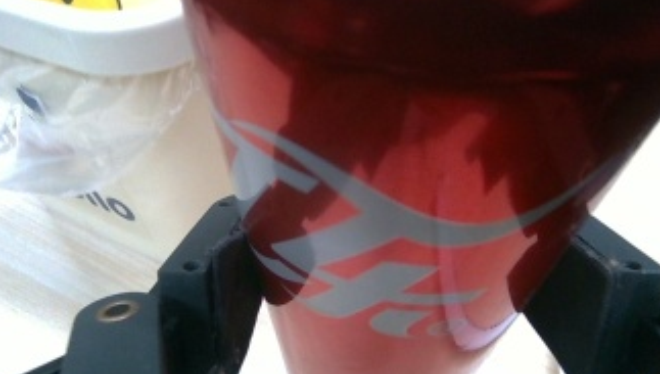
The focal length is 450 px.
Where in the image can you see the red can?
[405,178]

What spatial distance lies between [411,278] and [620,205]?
28.0 cm

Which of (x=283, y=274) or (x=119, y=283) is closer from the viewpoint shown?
(x=283, y=274)

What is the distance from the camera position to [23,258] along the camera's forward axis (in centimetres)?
24.6

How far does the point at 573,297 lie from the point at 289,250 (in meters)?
0.051

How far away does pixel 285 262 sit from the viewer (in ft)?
0.227

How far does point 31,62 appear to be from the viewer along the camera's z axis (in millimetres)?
147

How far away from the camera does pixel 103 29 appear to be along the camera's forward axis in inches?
5.01

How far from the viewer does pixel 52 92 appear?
152mm

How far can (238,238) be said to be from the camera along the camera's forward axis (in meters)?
0.081

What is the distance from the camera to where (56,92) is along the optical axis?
151 mm

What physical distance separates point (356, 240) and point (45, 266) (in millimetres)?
245

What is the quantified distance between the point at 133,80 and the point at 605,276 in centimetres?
13.6

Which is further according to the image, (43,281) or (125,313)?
(43,281)

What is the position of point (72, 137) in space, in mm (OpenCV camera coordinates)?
(-91, -17, 160)

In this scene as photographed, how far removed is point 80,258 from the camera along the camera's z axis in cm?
24.7

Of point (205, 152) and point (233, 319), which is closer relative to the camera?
point (233, 319)

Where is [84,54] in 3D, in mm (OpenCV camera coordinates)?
(-71, -39, 132)
